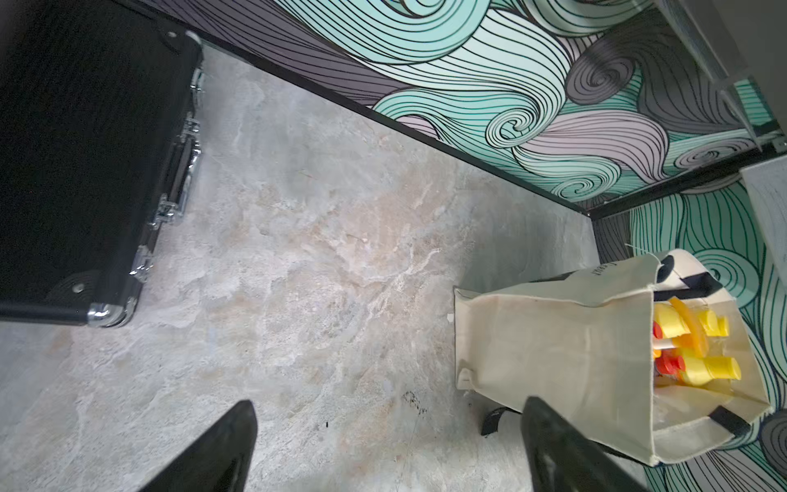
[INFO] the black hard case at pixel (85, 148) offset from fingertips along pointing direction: 186 millimeters
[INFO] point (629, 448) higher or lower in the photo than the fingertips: lower
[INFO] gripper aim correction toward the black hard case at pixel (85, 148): 260 millimeters to the left and 55 millimeters up
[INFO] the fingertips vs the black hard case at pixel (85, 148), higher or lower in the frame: lower
